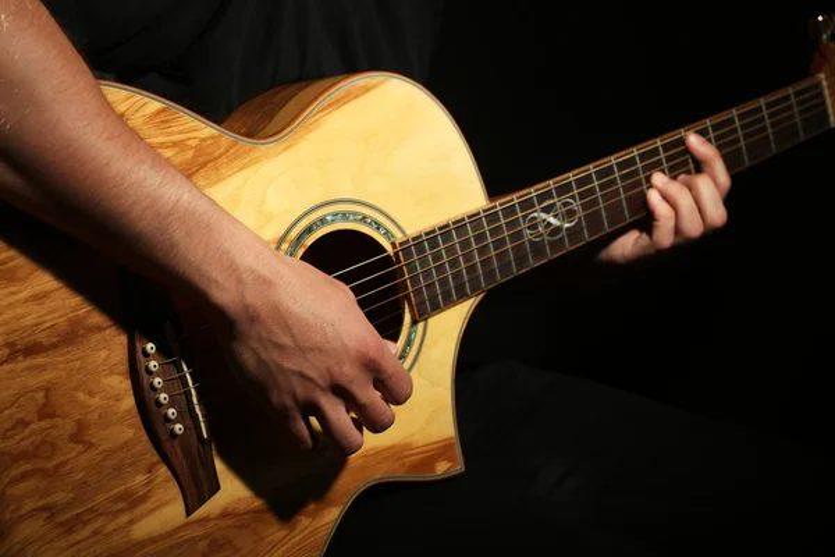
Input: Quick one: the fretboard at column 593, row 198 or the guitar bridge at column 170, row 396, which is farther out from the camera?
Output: the fretboard
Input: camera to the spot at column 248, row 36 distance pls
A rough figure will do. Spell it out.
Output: ninety-one centimetres
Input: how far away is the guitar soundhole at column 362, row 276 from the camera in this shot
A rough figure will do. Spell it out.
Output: eighty-five centimetres
